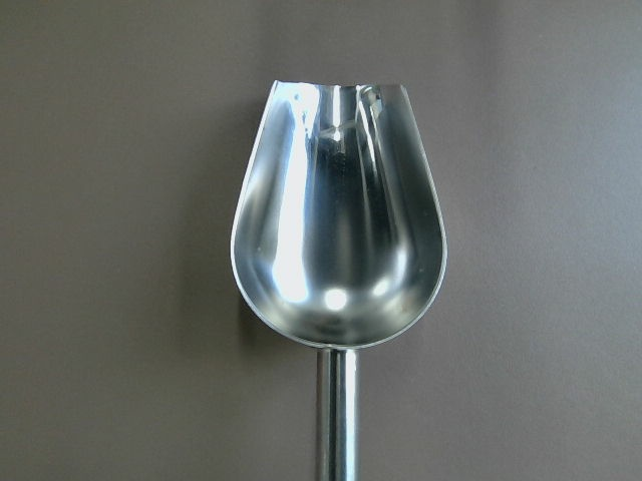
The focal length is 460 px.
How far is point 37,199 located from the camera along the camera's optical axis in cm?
25.3

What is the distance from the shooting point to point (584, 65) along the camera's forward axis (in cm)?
26.9

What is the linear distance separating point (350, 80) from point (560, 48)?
0.12 m

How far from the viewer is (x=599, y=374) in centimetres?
24.6

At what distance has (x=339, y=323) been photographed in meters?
0.21

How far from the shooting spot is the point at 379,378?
0.24 metres

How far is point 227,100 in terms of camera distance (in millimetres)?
262

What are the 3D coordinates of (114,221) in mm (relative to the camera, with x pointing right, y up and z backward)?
(-113, 9, -252)

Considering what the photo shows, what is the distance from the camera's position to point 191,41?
0.27 metres

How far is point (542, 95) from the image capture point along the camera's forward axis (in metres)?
0.27

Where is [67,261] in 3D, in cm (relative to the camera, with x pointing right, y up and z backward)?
(-13.7, -1.2, -24.9)

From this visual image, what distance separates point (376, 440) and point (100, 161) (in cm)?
21.1

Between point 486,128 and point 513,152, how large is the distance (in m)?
0.02

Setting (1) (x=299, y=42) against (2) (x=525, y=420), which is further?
(1) (x=299, y=42)

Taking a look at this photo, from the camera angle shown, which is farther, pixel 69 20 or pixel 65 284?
pixel 69 20

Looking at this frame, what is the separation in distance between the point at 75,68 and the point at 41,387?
6.92 inches

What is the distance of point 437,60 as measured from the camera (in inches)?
10.55

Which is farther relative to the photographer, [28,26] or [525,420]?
[28,26]

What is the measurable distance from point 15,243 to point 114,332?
7.3 centimetres

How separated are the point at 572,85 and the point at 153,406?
0.956ft

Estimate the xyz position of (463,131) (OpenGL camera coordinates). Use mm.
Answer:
(80, 61, -263)
